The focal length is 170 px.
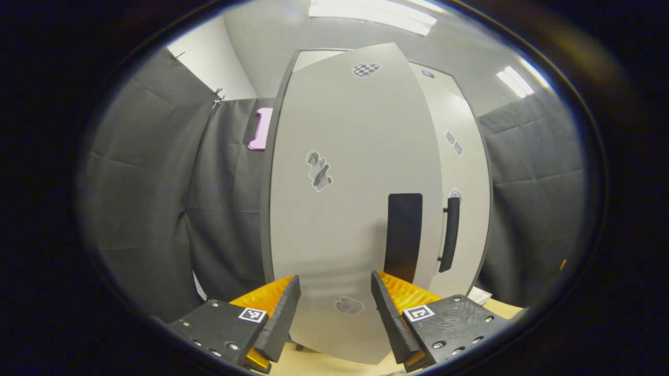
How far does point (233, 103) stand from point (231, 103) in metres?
0.011

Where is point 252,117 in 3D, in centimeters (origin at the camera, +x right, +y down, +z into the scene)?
(-36.4, -36.6, 61.6)

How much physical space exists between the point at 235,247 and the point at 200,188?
0.318m

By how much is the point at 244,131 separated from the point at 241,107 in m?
0.150

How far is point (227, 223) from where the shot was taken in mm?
569

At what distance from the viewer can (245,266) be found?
581 millimetres

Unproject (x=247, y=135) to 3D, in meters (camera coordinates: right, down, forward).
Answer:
(-0.372, -0.265, 0.610)

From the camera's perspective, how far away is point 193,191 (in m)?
0.518

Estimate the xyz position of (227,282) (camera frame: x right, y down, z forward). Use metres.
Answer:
(-0.492, 0.483, 0.534)

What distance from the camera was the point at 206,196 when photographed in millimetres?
543

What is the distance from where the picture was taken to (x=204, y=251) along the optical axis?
20.35 inches

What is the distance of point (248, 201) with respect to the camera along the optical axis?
1.991ft

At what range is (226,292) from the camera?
0.523 m

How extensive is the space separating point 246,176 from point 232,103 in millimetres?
420

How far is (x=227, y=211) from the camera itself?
22.56 inches

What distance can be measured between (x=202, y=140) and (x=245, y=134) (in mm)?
213

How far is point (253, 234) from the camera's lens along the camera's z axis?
606 mm

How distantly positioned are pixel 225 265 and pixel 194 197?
1.174 ft
